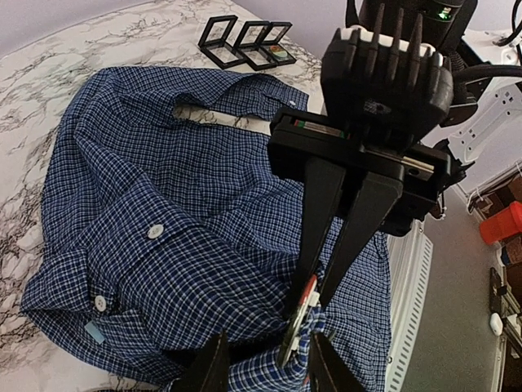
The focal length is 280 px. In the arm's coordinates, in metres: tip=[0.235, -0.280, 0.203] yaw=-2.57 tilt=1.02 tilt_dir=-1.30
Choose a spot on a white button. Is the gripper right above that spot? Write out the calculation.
White button: at (155, 231)
Spot straight below the gripper: (233, 345)
Error right in the image ~ -0.045 m
Error up in the image ~ 0.071 m
Image right, in the arm's axes = (cos(yaw), sin(yaw)) = (cos(-2.57), sin(-2.57)) = (-0.841, -0.541)
Image up, in the arm's axes = (-sin(yaw), cos(yaw)) = (0.541, -0.841)
Move = error right * image right + error up * image up = -0.045 * (-0.841, -0.541) + 0.071 * (0.541, -0.841) = (0.076, -0.035) m
Target = tip + move = (0.235, -0.280) + (0.076, -0.035) = (0.311, -0.315) m
Distance to move = sqrt(0.076**2 + (-0.035)**2) = 0.084 m
Lined up (within 0.02 m)? 0.084 >= 0.02, so no
